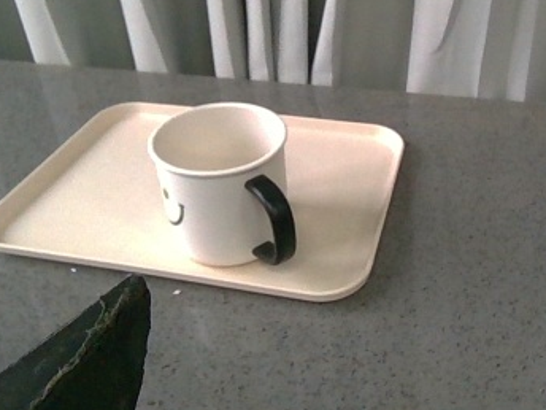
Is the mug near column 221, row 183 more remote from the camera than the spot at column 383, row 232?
No.
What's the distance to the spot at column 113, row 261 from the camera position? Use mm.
469 millimetres.
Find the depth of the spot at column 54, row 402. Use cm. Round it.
8 centimetres.
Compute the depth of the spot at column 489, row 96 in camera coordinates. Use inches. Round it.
25 inches.
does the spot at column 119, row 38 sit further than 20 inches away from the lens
Yes.
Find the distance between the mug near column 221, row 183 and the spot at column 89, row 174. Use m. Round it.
0.21 metres.
